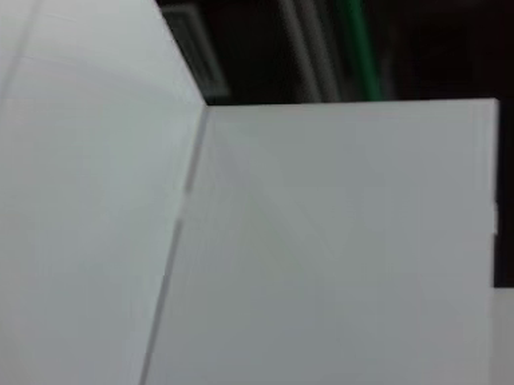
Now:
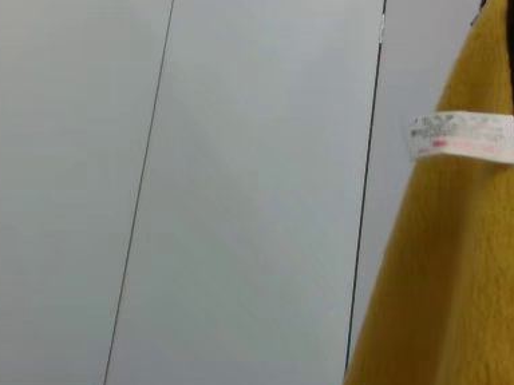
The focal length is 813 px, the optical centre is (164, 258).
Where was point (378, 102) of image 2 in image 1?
[169, 277]
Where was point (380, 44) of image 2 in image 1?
[180, 221]
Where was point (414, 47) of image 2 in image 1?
[208, 231]
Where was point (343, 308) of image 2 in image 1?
out of view
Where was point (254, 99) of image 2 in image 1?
[50, 259]
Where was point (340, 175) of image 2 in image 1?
[125, 346]
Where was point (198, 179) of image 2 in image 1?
out of view
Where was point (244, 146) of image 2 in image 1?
[32, 306]
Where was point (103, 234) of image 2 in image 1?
out of view
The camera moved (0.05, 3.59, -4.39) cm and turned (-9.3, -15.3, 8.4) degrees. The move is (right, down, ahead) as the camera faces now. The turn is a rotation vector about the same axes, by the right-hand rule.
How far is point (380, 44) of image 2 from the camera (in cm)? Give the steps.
Match in image 1: (180, 221)
Lens distortion: small
Without the rotation = (180, 221) rotated by (9.3, 15.3, -8.4) degrees = (390, 63)
Parallax in y = 63 − 44 = 19 px
Pixels from centre = 63 − 258 = -195 px
Depth = (focal length × move down − pixels from centre × move ahead) / parallax = (813 × 3.59 − (-195) × (-4.39)) / 19 = (2918.67 − 856.05) / 19 = 2062.62 / 19 = 108.6 cm
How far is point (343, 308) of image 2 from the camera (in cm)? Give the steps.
Match in image 1: out of view, so can't triangulate
Depth by eye ≈ 95.8 cm
